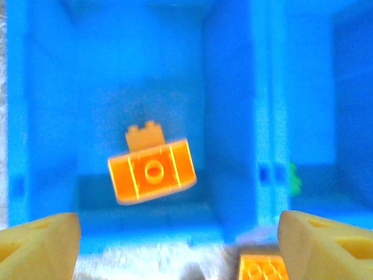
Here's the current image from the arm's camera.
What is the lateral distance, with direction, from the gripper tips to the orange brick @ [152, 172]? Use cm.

1.8 to the left

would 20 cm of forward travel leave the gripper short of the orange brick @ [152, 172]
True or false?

False.

